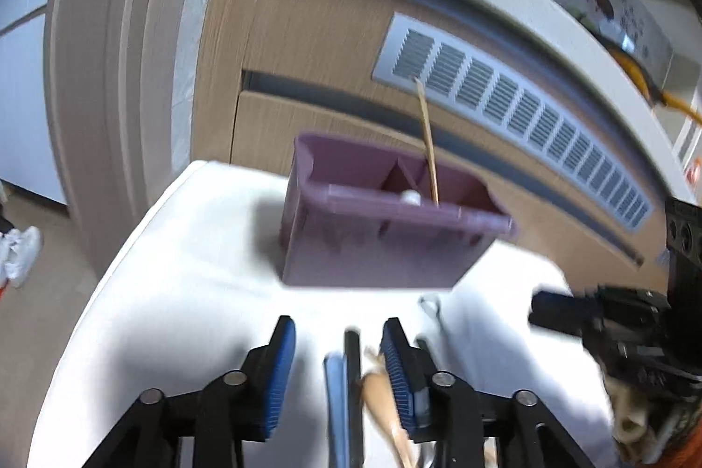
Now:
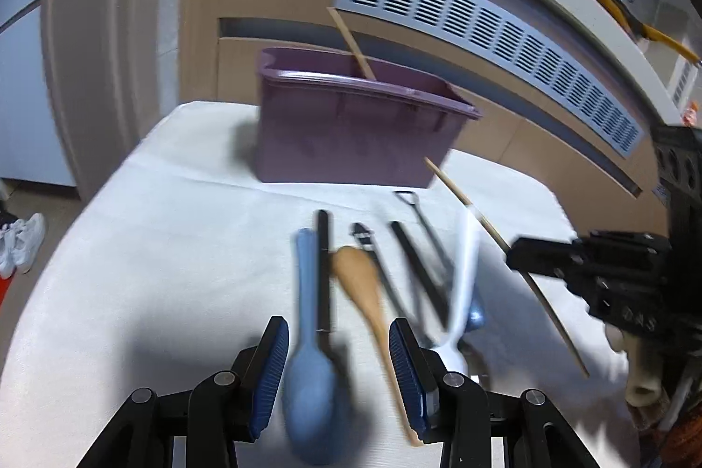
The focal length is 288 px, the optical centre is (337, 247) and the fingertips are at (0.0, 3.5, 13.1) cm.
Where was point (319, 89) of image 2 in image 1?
[363, 218]
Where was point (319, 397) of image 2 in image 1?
out of view
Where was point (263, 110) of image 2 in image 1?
[297, 223]
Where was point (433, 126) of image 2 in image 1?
[469, 242]
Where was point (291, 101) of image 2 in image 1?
[332, 223]
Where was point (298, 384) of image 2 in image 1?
out of view
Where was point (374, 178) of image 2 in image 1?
[401, 282]
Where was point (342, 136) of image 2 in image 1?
[378, 249]
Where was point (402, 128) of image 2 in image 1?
[439, 245]
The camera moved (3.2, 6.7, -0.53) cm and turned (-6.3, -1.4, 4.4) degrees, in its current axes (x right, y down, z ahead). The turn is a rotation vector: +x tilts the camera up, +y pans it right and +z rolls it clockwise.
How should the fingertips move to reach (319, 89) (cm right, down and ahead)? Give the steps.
Match in image 1: (363, 218)
Lens distortion: too large to triangulate
Depth ~ 17.9 cm
Right of the camera ~ -1.3 cm
Down from the camera ~ -11.1 cm
From the fingertips = (right, down, depth) - fingertips = (-1.3, -11.1, 17.9) - (0.0, 3.5, 13.1) = (-1.3, -14.6, 4.8) cm
Would the fingertips close on that exact spot? no
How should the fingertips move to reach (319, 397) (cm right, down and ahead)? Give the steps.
Match in image 1: out of view, so can't triangulate
Depth ~ 12.6 cm
Right of the camera ~ -0.9 cm
Down from the camera ~ 7.3 cm
From the fingertips = (right, down, depth) - fingertips = (-0.9, 7.3, 12.6) - (0.0, 3.5, 13.1) = (-0.9, 3.8, -0.5) cm
Would the fingertips close on that exact spot? no
